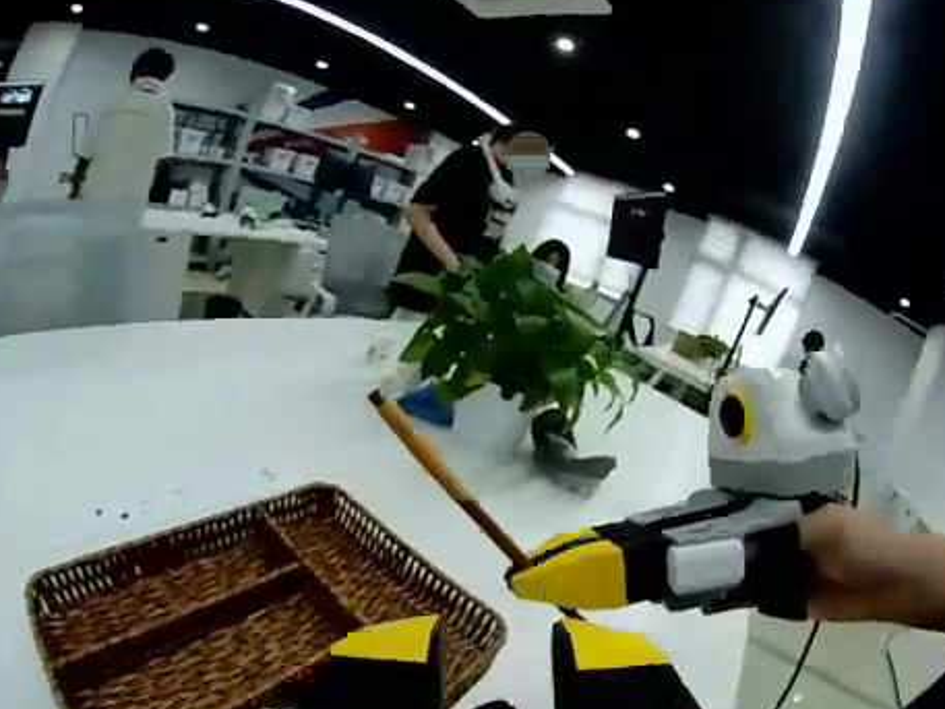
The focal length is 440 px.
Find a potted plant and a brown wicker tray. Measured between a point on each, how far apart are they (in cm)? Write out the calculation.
Potted plant: at (509, 348), depth ≈ 61.2 cm
Brown wicker tray: at (178, 631), depth ≈ 22.8 cm
Offset across the image ≈ 35.8 cm
Depth offset = 61.2 - 22.8 = 38.4 cm
Straight-line distance = √(offset across the image² + depth offset²) = √(35.8² + 38.4²) = 52.5 cm
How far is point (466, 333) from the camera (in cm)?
64.1
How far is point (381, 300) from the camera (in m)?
2.095
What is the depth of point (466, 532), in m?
0.533
